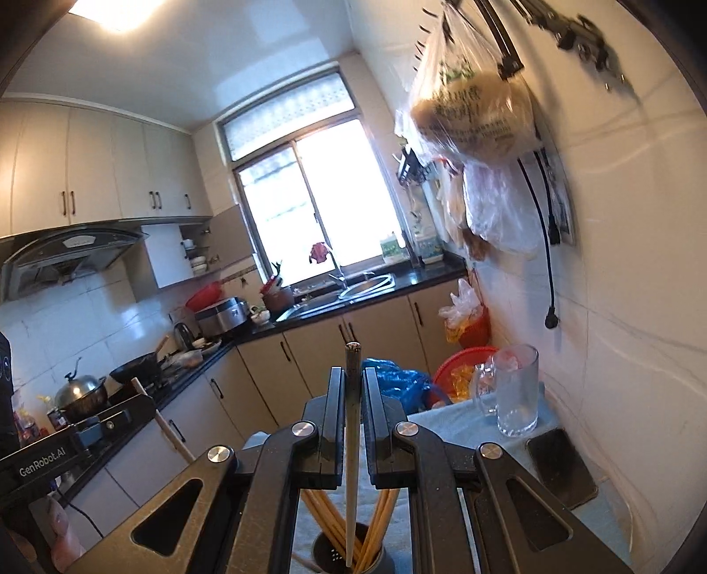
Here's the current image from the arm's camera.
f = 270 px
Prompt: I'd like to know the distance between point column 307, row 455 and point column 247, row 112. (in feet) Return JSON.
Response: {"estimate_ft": 8.5}

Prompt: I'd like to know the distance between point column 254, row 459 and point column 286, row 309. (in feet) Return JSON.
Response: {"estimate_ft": 6.0}

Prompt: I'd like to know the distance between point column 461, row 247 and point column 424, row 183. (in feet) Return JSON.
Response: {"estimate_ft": 2.4}

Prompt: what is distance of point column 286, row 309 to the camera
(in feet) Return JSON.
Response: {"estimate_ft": 6.1}

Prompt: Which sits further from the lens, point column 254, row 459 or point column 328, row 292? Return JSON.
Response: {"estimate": "point column 328, row 292"}

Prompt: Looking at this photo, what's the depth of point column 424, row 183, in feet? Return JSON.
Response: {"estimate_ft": 4.7}

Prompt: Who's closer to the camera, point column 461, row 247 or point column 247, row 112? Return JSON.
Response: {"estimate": "point column 461, row 247"}

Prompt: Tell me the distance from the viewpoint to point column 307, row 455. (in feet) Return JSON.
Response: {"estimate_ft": 0.2}

